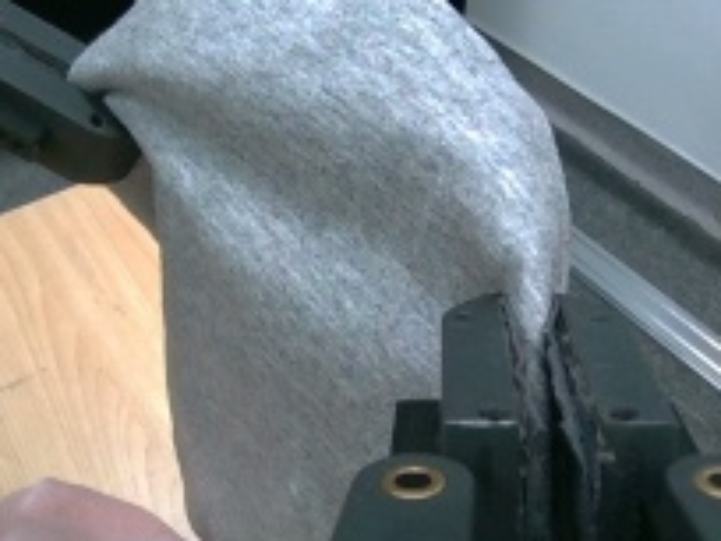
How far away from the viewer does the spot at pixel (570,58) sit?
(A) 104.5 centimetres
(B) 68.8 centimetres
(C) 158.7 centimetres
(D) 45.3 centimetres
(C) 158.7 centimetres
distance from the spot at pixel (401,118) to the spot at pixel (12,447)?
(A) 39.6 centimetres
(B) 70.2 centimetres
(A) 39.6 centimetres
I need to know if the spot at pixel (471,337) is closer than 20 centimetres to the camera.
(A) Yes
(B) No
(A) Yes
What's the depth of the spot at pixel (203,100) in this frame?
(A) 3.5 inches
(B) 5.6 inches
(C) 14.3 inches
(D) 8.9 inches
(B) 5.6 inches
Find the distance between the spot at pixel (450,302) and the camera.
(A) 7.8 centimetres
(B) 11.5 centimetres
(B) 11.5 centimetres
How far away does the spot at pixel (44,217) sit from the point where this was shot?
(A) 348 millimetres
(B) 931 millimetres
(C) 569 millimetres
(C) 569 millimetres
